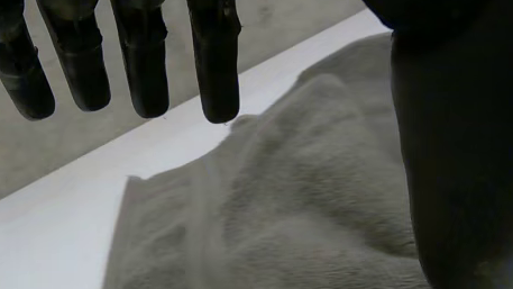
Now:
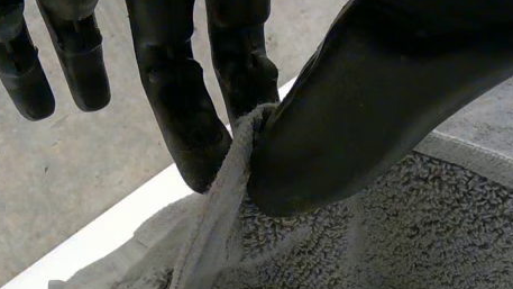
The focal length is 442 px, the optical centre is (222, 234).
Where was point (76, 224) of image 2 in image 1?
[56, 162]
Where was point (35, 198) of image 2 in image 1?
[19, 132]
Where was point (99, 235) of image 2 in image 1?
[75, 176]
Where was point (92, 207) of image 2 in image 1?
[73, 148]
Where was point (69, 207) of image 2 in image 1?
[50, 145]
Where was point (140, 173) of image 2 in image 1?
[122, 123]
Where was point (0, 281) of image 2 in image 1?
out of view
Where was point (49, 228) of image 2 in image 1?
[30, 163]
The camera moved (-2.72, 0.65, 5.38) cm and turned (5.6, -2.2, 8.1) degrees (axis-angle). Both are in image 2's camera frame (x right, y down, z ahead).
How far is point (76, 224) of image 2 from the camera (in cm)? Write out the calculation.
Match in image 1: (56, 162)
Lens distortion: small
Without the rotation = (56, 162) rotated by (-5.6, 2.2, -8.1) degrees = (71, 229)
Shift in x = 71 − 76 = -5 px, too small to triangulate
Depth ≈ 66.2 cm
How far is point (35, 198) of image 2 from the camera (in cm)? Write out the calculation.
Match in image 1: (19, 132)
Lens distortion: small
Without the rotation = (19, 132) rotated by (-5.6, 2.2, -8.1) degrees = (33, 205)
Shift in y = 205 − 198 = 7 px, too small to triangulate
Depth ≈ 63.2 cm
